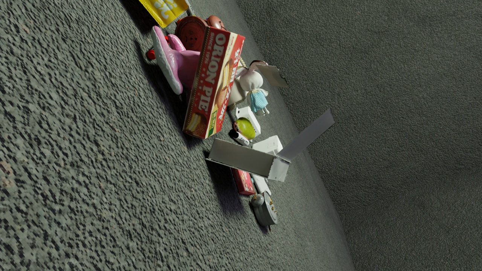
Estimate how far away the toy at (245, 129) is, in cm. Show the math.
Edges: (234, 121), (255, 136)
True size parallel to the image plane ≈ 8.8 cm
Size in pixels = √((255 - 234)² + (136 - 121)²) = 26 px
Focal length ≈ 350 px
Depth = focal length × true size / size in pixels = 350 × 8.8 / 26 = 118.5 cm
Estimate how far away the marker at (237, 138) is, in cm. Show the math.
Edges: (229, 130), (249, 145)
True size parallel to the image plane ≈ 8.0 cm
Size in pixels = √((249 - 229)² + (145 - 130)²) = 25 px
Depth = focal length × true size / size in pixels = 350 × 8.0 / 25 = 112.0 cm
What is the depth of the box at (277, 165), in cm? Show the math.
Edges: (264, 139), (283, 182)
True size parallel to the image plane ≈ 17.0 cm
Size in pixels = √((283 - 264)² + (182 - 139)²) = 47 px
Depth = focal length × true size / size in pixels = 350 × 17.0 / 47 = 126.6 cm
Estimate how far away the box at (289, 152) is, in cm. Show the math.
Edges: (207, 156), (334, 122)
True size parallel to the image plane ≈ 31.8 cm
Size in pixels = √((334 - 207)² + (156 - 122)²) = 131 px
Depth = focal length × true size / size in pixels = 350 × 31.8 / 131 = 85.0 cm
